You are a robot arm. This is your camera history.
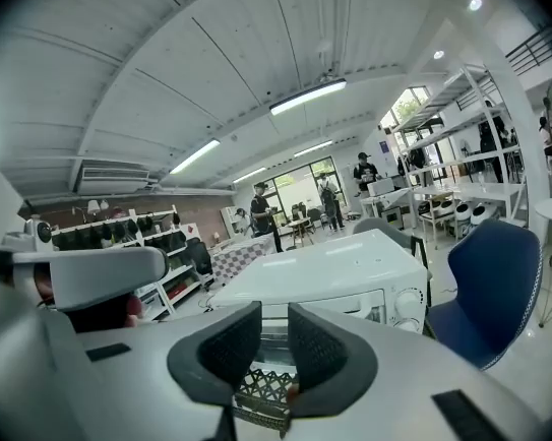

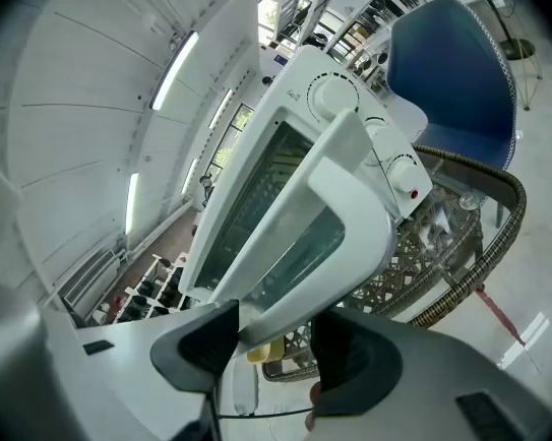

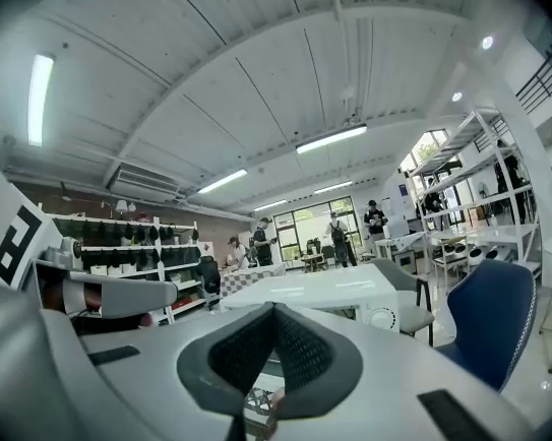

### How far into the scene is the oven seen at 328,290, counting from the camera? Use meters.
0.32

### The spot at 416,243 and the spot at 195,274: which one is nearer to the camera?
spot at 416,243

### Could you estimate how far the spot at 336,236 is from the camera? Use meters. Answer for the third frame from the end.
3.75

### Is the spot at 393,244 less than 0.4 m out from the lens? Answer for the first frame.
Yes.

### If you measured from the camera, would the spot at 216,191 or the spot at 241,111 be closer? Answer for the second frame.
spot at 216,191

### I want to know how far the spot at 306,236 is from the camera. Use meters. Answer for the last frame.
5.06

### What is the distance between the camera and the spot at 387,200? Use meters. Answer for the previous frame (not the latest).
0.18

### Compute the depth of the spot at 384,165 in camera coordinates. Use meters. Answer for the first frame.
4.60

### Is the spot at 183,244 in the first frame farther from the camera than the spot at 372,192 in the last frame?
No.

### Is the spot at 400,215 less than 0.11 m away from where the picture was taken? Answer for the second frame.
No.

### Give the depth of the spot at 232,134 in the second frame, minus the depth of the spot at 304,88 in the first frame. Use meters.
2.30

